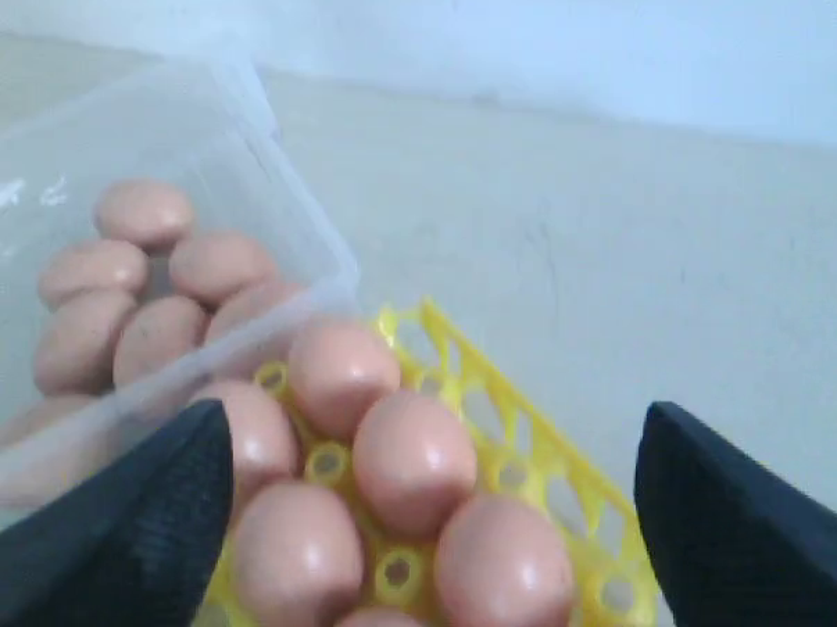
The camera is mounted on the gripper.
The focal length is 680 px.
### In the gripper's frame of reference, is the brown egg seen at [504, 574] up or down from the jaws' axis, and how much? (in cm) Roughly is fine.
Down 8 cm.

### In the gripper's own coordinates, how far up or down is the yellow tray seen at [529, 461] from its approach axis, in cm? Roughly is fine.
Down 9 cm.

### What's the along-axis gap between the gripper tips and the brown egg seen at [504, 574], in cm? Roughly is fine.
Around 5 cm.

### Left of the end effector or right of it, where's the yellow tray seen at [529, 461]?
Right.

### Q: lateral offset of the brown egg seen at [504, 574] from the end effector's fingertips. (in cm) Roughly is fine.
Right 2 cm.

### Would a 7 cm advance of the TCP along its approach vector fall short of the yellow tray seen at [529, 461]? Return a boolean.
True

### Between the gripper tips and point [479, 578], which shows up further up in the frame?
The gripper tips.

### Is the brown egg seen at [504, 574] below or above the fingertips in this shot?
Below.

